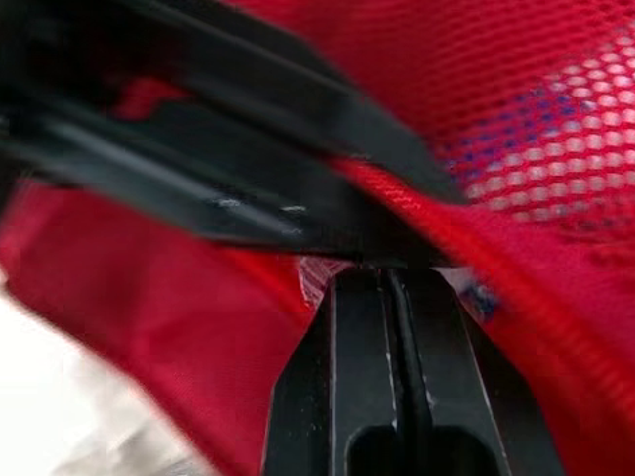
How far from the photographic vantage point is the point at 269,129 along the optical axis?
0.249ft

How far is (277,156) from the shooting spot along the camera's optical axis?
0.244 ft

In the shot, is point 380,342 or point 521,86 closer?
point 380,342

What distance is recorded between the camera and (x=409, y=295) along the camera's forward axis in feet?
0.242

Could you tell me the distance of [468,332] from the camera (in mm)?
67

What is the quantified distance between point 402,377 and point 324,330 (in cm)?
1.3

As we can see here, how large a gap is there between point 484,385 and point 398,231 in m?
0.027

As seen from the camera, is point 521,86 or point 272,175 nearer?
point 272,175

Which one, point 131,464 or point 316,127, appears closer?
point 316,127

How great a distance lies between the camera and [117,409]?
0.129 meters

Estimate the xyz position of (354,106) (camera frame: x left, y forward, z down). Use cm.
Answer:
(-0.5, 7.8, -1.9)

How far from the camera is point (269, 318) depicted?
133mm

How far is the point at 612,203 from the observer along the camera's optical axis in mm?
92

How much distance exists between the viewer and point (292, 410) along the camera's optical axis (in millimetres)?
61

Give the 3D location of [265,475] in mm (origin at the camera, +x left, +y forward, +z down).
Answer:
(6, 55, 25)

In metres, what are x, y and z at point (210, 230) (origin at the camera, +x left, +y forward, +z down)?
(0.015, 0.074, -0.001)

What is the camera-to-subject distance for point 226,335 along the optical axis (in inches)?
5.25

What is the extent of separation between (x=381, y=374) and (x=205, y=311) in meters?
0.084

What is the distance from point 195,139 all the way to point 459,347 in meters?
0.045

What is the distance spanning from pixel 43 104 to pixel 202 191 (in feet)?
0.084

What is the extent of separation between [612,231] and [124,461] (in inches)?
4.62
